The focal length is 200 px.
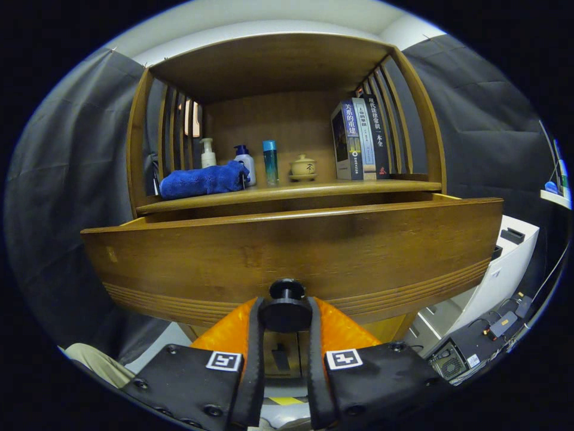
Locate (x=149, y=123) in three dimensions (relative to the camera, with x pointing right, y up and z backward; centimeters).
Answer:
(-83.8, 66.2, -83.9)

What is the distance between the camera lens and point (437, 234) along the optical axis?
13.9 cm

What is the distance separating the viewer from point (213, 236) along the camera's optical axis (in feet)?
0.471

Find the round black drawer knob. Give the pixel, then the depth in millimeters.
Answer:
(286, 306), 110 millimeters

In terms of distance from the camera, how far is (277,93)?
560 mm

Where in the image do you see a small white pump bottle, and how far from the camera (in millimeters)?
[208,154], 541 millimeters

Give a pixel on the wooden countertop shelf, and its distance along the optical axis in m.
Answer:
(317, 191), 0.272 m

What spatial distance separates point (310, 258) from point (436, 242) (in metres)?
0.120

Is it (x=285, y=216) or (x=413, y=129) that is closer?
(x=285, y=216)

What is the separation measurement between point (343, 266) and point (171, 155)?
47.6 cm

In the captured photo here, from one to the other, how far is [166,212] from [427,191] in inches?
18.31

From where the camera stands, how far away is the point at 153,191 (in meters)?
1.011

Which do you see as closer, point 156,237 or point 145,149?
point 156,237

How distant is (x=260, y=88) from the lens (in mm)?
513

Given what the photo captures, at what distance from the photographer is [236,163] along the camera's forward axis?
43.6 cm

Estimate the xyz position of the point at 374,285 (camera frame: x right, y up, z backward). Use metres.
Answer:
(0.077, -0.069, -0.149)

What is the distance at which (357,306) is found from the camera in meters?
0.152

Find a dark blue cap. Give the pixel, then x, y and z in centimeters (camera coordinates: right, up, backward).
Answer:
(241, 149), at (-13.5, 22.6, -54.8)

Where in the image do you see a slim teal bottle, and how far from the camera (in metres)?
(271, 161), 0.552 metres

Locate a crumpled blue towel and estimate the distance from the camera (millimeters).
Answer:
(203,181), 349 millimeters

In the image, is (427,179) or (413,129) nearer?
(427,179)

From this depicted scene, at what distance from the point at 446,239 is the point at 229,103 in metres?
0.735

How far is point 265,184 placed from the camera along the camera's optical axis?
0.586 meters
